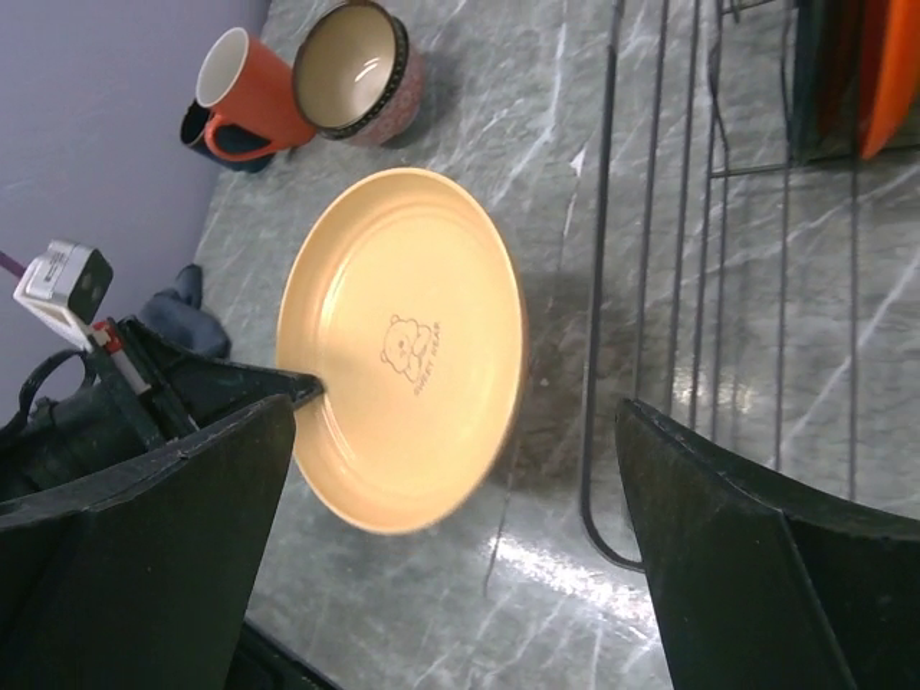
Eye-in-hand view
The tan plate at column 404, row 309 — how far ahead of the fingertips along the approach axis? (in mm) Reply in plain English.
To be level with the tan plate at column 404, row 309, the gripper must still advance 143 mm.
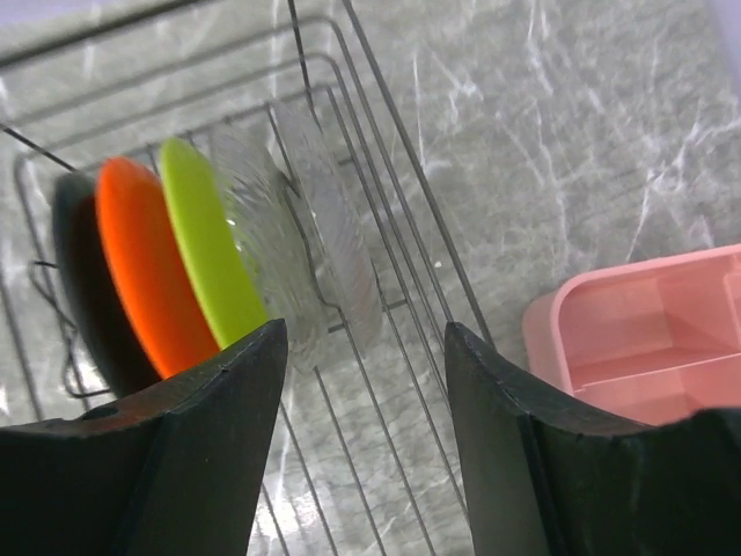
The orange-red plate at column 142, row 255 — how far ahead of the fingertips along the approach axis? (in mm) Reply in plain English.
To be level with the orange-red plate at column 142, row 255, the gripper must still advance 50 mm.
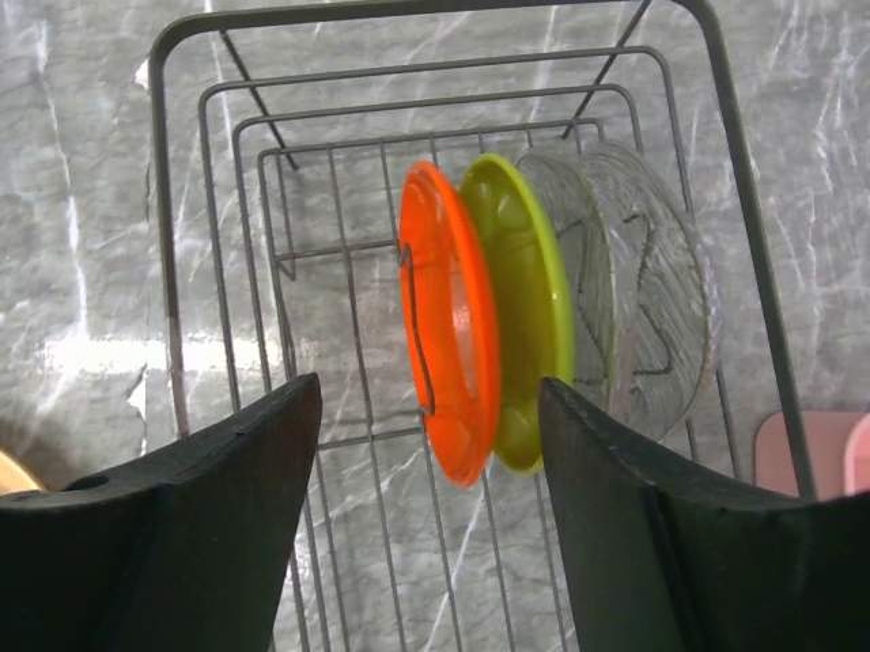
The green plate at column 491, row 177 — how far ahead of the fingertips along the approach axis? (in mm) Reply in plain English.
To be level with the green plate at column 491, row 177, the gripper must still advance 125 mm.
